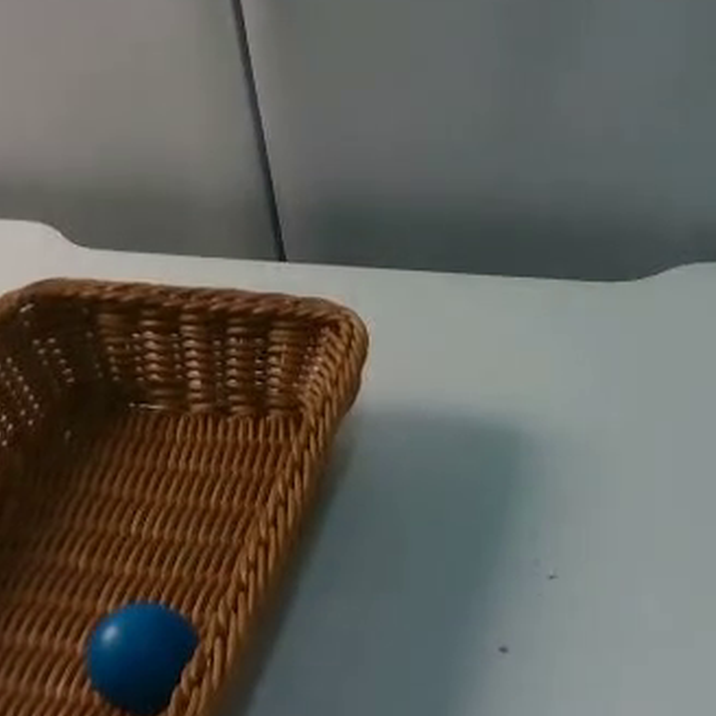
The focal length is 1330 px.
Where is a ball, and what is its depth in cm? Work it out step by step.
Pixel: (140, 655)
Edges: (111, 706), (162, 603)
Size in pixels = sqrt((162 - 111)^2 + (706 - 603)^2) = 115 px
Physical size: about 4.3 cm
Depth = focal length * physical size / size in pixels = 1330 * 4.3 / 115 = 49.7 cm
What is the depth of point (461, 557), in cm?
58.2
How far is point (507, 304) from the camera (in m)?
0.75
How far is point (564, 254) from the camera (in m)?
0.84
